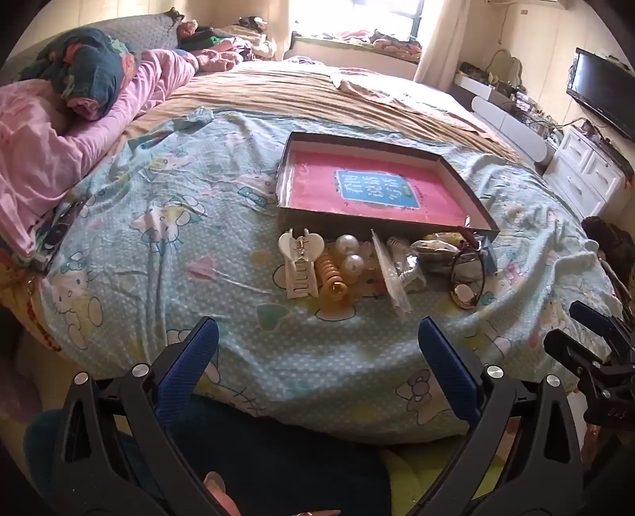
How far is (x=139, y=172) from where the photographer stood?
12.69 inches

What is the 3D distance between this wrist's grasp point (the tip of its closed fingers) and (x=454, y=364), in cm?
7.7

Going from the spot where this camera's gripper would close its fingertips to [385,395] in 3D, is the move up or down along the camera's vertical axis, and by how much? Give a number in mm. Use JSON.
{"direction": "down", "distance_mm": 90}

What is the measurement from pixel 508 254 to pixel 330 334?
0.32m

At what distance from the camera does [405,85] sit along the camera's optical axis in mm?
1176

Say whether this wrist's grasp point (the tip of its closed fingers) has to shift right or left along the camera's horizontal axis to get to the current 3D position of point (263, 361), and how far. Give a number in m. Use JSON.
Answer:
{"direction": "left", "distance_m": 0.045}

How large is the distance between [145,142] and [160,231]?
32.9cm

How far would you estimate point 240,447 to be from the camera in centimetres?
15.0

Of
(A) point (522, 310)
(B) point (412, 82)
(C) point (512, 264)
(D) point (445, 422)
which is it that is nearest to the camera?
(D) point (445, 422)

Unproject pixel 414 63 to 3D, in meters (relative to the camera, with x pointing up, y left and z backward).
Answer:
(2.191, -1.128, -2.022)

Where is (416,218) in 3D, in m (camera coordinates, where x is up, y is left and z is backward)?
(0.048, -0.138, -0.320)

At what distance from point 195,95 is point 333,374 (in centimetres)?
97.0

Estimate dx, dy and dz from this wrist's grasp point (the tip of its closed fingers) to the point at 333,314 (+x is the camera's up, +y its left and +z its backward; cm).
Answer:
(-1.8, -1.4, -7.9)

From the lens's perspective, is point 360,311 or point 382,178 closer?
point 360,311

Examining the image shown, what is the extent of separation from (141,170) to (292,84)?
2.537ft

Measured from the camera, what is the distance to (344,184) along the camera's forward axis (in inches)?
13.68

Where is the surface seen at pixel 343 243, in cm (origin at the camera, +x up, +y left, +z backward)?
(1.0, -2.5, -23.2)

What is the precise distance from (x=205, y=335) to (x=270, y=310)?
0.375 feet

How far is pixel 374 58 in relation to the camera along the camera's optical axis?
2.07m

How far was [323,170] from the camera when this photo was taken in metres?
0.37

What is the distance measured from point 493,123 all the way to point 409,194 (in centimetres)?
207.1

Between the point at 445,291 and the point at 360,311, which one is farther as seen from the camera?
the point at 445,291

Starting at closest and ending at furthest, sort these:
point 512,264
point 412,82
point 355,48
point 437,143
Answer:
point 512,264 → point 437,143 → point 412,82 → point 355,48

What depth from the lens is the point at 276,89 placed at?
2.445ft

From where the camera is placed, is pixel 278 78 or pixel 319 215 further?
pixel 278 78

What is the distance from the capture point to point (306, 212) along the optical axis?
9.53 inches
